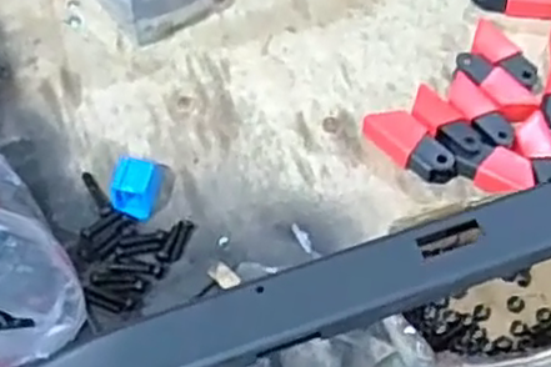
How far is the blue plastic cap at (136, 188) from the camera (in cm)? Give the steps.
Endpoints: (136, 157), (136, 220)
Real size ≈ 5.2 cm
Size in pixels = 220 - 157 = 63 px
Focal length ≈ 870 px
Distance from the camera = focal length * real size / size in pixels = 870 * 5.2 / 63 = 71.8 cm
